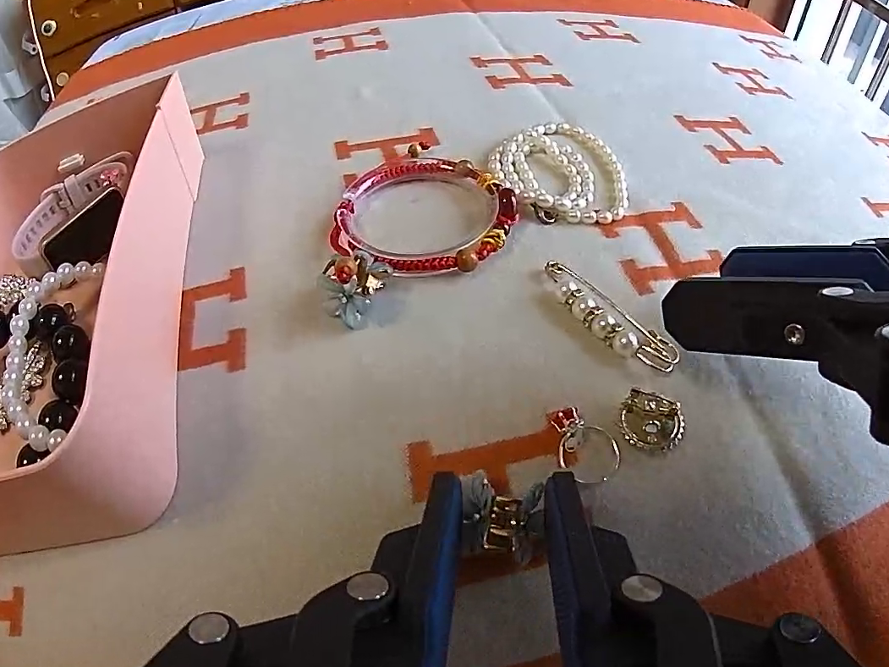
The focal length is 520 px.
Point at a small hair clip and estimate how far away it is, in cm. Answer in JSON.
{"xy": [603, 316], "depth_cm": 16.1}
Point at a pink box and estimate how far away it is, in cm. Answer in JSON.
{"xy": [109, 481], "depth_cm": 9.5}
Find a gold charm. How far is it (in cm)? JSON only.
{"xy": [650, 420], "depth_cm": 14.3}
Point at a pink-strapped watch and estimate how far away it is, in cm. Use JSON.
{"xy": [85, 183], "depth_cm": 17.6}
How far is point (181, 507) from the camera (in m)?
0.121
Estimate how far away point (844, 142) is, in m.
0.262
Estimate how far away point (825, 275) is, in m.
0.124
